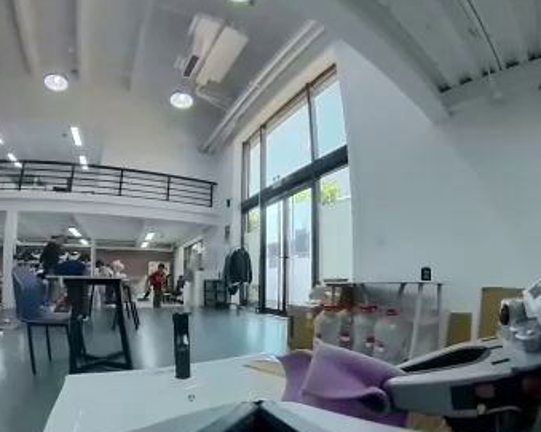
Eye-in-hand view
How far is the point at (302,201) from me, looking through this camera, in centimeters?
It's about 438.7 cm away.
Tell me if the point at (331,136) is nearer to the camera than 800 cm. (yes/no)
yes
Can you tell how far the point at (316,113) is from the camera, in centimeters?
Looks like 441.6 cm.
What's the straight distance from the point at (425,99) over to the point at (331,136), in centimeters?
My estimate is 204.9 cm.
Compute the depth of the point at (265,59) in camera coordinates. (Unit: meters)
Maybe 4.928 m.
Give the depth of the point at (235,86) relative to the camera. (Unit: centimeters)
It's about 563.9 cm away.
